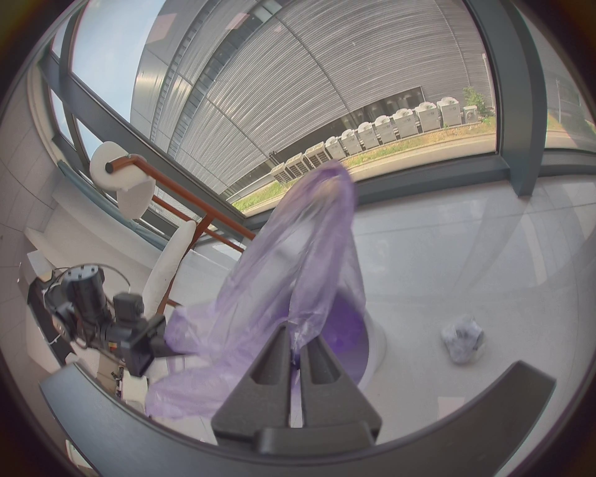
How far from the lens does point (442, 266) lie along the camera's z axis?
32.8cm

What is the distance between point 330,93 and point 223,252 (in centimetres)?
124.9

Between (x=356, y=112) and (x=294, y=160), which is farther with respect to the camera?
(x=294, y=160)

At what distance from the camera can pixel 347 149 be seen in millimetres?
541

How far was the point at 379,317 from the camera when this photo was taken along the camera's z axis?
376 mm

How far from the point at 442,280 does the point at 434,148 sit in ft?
1.382

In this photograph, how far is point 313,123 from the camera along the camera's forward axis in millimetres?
481

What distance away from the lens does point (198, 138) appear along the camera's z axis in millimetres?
643

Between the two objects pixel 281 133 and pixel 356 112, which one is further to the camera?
pixel 281 133

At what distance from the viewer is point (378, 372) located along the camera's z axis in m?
0.300

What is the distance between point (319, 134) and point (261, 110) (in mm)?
226

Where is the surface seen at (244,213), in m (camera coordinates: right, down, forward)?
(-0.377, -0.181, 1.118)

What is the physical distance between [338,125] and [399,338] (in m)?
0.657

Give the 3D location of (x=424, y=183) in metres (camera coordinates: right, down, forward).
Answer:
(0.420, -0.183, 0.428)

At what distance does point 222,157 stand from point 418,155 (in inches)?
33.57

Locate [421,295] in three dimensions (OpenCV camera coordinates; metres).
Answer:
(0.315, 0.144, 0.334)

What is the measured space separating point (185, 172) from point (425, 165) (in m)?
1.236

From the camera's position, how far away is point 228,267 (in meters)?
1.073

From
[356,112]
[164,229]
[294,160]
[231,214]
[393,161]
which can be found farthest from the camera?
[164,229]

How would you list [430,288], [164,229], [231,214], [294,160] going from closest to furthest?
1. [430,288]
2. [294,160]
3. [231,214]
4. [164,229]

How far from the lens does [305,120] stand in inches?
18.83

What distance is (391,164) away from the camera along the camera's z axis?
50.9cm

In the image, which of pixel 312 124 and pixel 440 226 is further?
pixel 312 124
